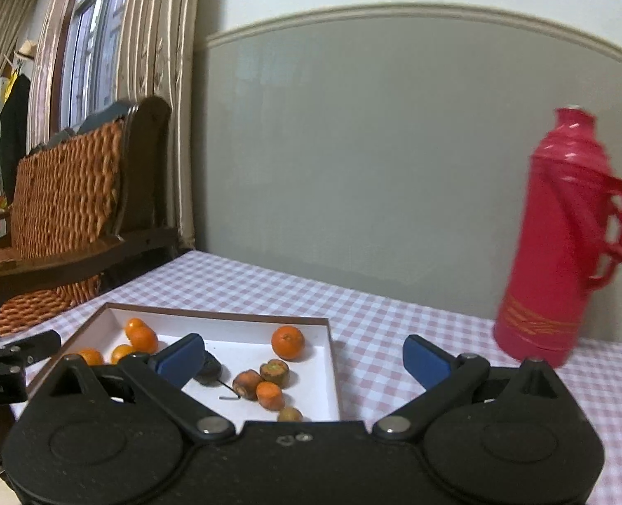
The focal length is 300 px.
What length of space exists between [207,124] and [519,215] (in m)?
0.705

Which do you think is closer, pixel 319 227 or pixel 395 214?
pixel 395 214

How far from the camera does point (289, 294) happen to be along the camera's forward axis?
547 mm

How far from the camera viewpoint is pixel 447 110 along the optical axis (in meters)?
0.446

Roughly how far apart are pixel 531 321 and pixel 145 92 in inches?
37.54

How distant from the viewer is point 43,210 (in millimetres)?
846

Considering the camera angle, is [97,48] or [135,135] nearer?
[135,135]

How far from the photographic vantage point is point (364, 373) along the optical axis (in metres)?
0.354

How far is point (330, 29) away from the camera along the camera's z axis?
19.20 inches

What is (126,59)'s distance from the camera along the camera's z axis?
638 mm

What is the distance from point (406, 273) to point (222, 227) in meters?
0.450

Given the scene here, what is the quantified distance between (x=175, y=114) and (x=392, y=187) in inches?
21.21

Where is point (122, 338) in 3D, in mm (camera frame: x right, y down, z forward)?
(-272, 122, 370)

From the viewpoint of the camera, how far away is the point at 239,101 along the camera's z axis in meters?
0.624

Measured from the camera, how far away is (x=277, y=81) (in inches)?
22.46

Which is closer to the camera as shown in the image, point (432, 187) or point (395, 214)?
point (432, 187)

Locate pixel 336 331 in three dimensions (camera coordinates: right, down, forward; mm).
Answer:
(39, 117, 444)

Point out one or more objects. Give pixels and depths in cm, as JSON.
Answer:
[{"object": "whole red flask", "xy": [559, 248], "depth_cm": 29.8}]
